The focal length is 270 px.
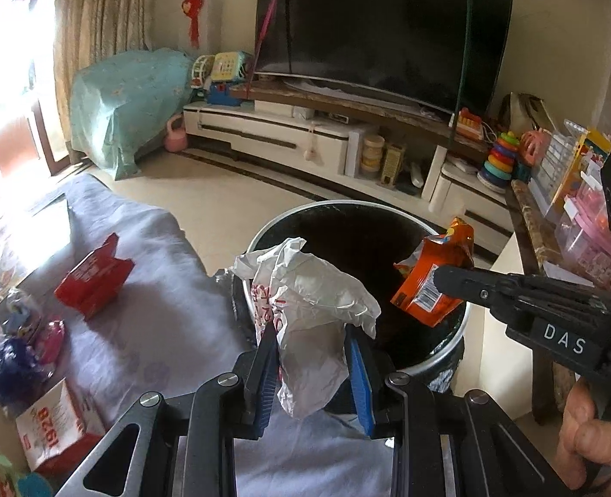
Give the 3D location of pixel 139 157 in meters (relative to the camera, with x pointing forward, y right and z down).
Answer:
(1.324, -0.993, -0.558)

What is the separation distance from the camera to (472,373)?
594mm

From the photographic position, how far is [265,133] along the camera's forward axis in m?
1.17

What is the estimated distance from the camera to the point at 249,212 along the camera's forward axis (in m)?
1.08

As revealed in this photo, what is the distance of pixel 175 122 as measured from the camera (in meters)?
1.39

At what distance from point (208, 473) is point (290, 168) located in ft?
4.11

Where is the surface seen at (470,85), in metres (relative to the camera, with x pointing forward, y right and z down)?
(0.796, 0.668, -0.680)

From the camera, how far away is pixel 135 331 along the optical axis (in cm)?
17.3

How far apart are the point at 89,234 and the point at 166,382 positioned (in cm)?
22.8

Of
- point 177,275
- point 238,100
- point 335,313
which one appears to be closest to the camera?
point 335,313

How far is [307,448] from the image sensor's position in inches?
4.97

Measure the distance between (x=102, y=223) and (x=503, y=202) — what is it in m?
1.18

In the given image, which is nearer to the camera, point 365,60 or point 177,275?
point 177,275

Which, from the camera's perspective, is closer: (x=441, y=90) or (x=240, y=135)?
(x=441, y=90)

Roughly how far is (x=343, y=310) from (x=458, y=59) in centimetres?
113.9

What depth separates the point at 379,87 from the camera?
96.2 cm

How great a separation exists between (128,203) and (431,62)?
1113 millimetres

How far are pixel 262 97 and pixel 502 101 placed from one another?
3.826 ft

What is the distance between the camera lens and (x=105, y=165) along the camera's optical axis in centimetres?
123.1

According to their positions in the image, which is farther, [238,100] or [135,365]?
[238,100]

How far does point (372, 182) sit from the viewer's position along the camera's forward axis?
1071 millimetres

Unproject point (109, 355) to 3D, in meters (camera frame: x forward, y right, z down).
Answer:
(0.155, -0.153, 0.080)

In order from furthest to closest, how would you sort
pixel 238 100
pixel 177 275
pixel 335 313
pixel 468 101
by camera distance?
1. pixel 238 100
2. pixel 468 101
3. pixel 177 275
4. pixel 335 313
